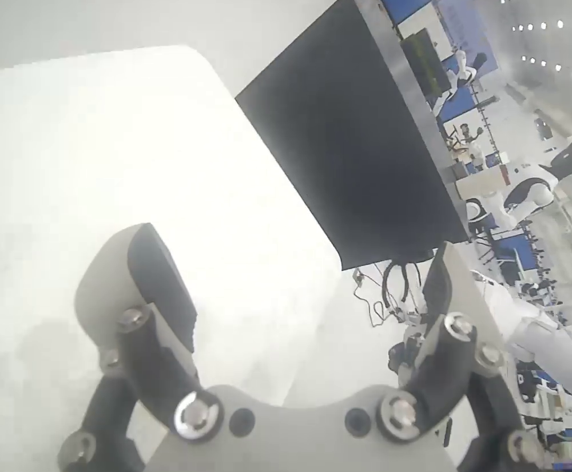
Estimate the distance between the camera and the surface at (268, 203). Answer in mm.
578 millimeters
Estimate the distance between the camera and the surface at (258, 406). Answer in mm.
61 millimeters
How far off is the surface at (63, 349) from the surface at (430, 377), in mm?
361 millimeters
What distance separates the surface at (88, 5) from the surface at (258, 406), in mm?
1737 millimeters
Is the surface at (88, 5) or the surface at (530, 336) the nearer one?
The surface at (530, 336)
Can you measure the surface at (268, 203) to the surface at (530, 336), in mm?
570 millimeters
